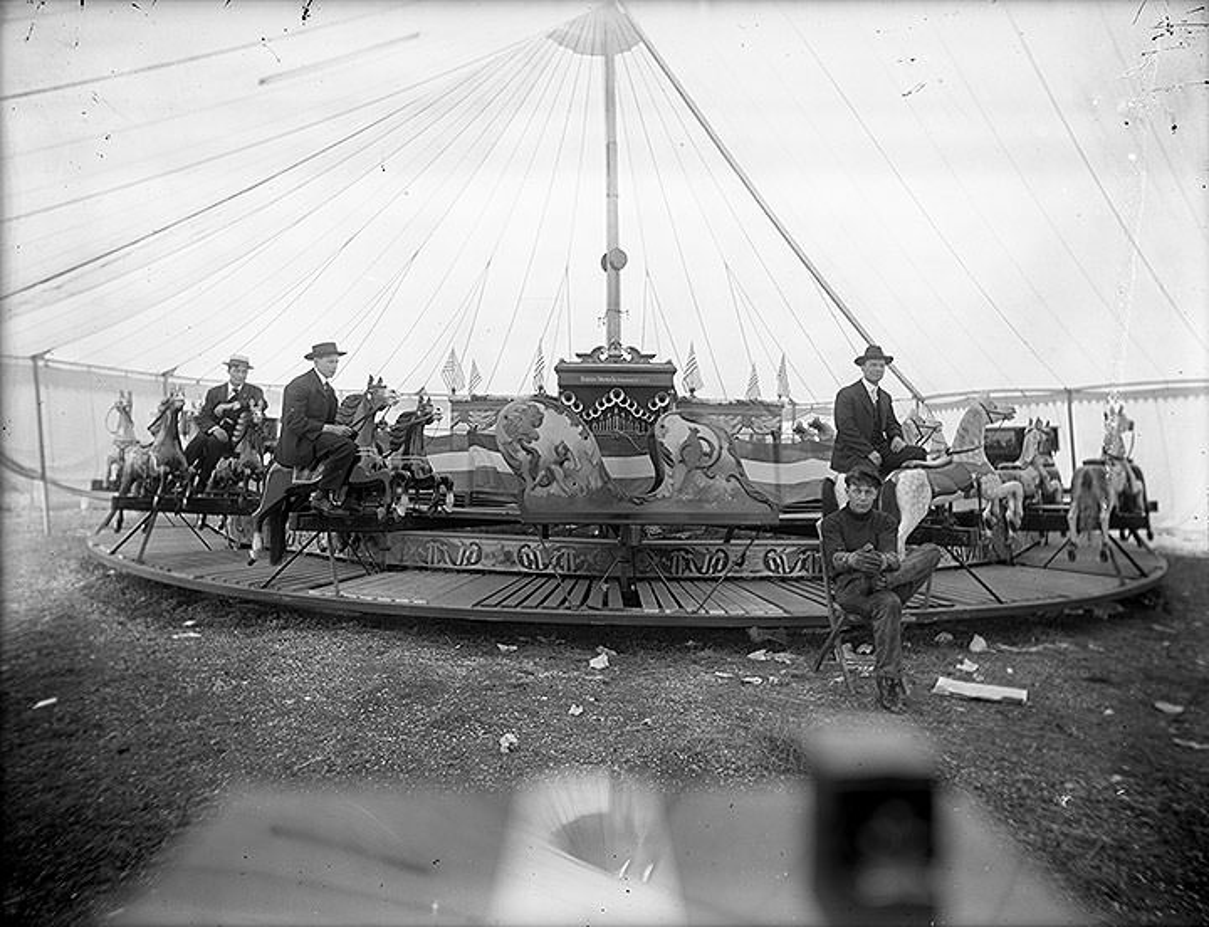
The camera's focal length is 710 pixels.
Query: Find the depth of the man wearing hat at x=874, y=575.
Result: 418.2cm
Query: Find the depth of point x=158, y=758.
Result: 345.7cm
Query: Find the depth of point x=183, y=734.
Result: 357.2cm
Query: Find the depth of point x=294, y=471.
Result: 564.2cm
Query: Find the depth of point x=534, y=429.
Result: 504.3cm
